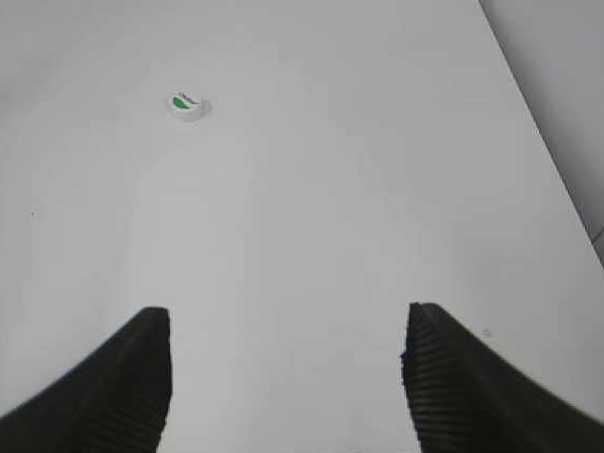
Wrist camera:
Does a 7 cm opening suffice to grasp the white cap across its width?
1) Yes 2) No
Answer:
1
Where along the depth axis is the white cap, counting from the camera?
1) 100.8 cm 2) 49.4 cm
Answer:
2
